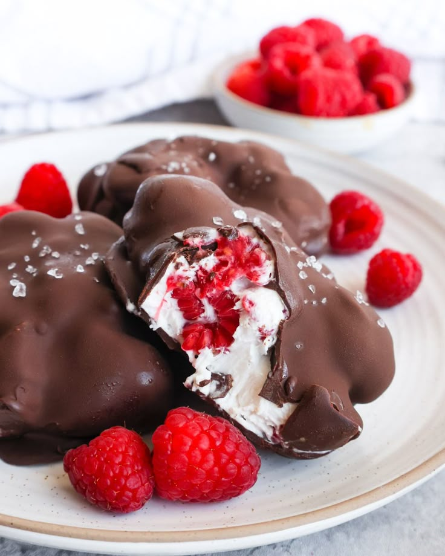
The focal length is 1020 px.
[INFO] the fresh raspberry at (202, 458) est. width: 2 cm.
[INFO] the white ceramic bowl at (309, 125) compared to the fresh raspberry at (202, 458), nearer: The fresh raspberry.
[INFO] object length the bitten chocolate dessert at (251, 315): 8 cm.
